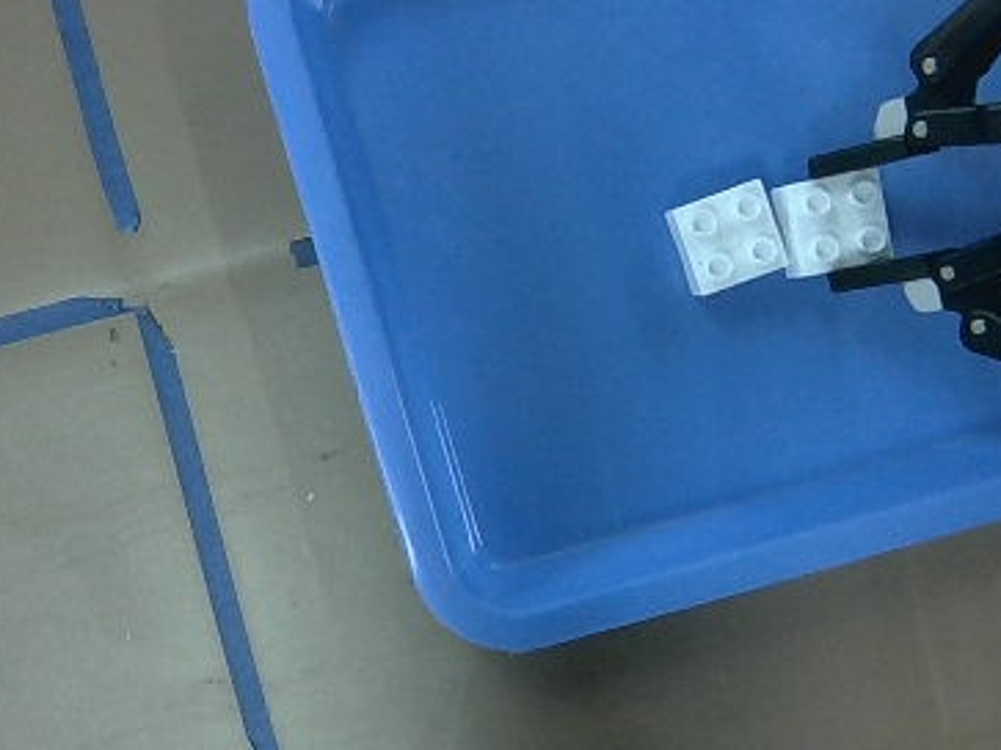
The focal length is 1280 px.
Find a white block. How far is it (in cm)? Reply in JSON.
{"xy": [726, 235], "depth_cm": 44.2}
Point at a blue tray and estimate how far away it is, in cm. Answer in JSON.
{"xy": [541, 37], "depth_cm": 45.8}
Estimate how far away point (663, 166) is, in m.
0.460
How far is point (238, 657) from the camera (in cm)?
47.5
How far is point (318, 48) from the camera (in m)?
0.449
